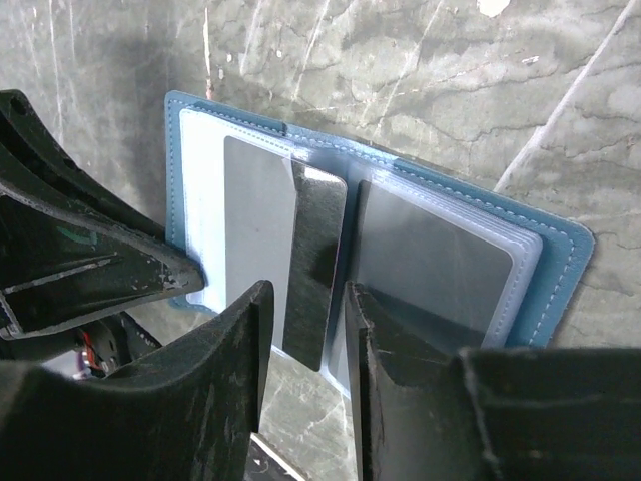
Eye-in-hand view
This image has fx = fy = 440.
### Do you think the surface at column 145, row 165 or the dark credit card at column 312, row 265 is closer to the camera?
dark credit card at column 312, row 265

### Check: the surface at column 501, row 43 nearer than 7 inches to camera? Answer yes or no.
yes

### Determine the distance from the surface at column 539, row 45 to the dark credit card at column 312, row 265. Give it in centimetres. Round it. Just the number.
9

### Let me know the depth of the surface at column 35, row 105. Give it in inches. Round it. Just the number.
14

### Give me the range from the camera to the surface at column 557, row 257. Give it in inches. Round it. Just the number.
4

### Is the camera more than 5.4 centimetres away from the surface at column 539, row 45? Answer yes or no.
yes

